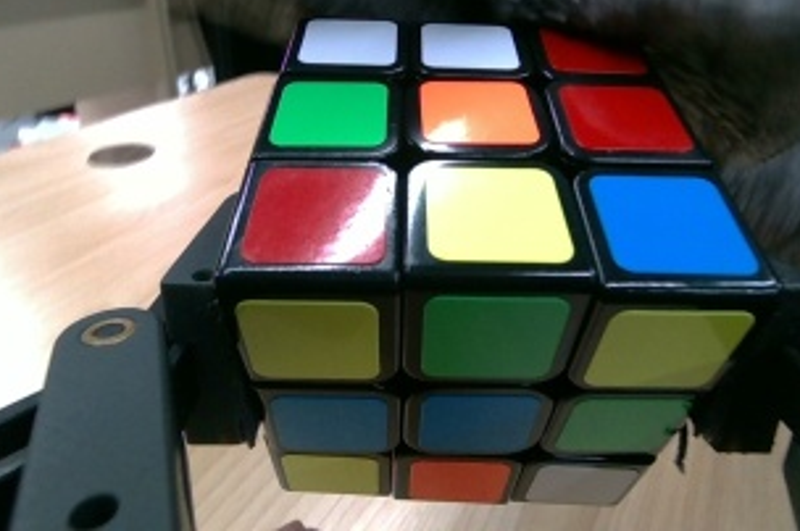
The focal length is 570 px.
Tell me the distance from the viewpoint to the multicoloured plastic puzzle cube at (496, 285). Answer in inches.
2.5 in
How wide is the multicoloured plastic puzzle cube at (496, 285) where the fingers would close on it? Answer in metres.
0.062 m
